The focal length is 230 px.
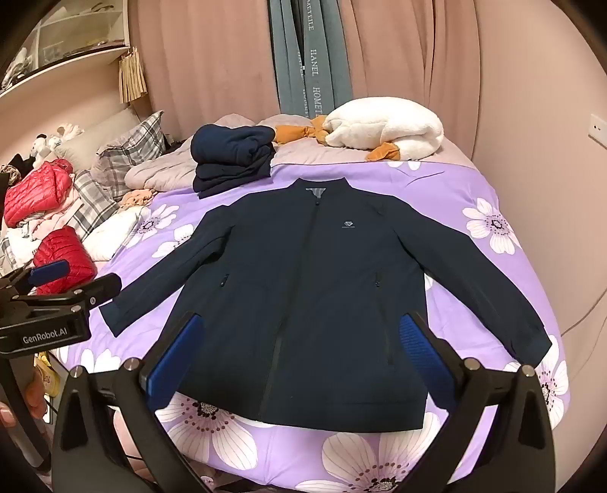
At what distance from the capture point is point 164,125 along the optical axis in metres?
1.21

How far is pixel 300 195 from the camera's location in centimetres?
59.5

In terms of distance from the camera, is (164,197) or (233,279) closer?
(233,279)

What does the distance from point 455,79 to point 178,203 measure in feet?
5.13

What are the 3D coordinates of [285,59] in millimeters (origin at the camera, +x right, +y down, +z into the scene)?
(-108, -1082, 1018)

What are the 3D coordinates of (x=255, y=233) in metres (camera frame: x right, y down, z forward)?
(-0.106, -0.031, 0.495)

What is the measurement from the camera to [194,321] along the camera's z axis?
0.10 metres

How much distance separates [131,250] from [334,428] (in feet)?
2.11

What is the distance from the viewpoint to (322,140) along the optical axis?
876mm

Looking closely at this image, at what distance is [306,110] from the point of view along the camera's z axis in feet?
4.06

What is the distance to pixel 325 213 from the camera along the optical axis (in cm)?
51.2

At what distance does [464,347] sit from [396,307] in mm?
125

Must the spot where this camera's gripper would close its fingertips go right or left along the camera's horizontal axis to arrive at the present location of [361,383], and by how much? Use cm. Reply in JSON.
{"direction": "right", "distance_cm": 6.5}

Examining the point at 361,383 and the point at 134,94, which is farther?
the point at 134,94

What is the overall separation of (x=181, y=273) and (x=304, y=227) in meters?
0.27

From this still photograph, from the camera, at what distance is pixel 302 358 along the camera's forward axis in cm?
26.7

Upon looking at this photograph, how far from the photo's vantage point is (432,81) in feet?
3.05

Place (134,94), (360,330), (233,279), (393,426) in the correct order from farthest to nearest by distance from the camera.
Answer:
1. (134,94)
2. (233,279)
3. (360,330)
4. (393,426)

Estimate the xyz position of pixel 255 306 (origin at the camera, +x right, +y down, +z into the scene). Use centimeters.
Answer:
(-7.5, 9.0, 34.1)

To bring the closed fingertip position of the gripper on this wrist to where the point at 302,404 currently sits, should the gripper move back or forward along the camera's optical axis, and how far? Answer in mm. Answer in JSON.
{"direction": "forward", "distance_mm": 90}

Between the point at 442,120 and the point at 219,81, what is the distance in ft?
4.61

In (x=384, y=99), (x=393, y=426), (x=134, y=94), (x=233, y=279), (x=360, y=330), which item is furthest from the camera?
(x=134, y=94)

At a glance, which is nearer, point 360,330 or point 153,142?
point 360,330

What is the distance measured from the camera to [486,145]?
38.10 inches

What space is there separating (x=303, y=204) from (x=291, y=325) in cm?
32.7

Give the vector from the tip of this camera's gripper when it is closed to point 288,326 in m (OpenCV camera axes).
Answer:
(-0.024, 0.072, 0.178)

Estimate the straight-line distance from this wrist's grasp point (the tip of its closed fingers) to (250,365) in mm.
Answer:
188
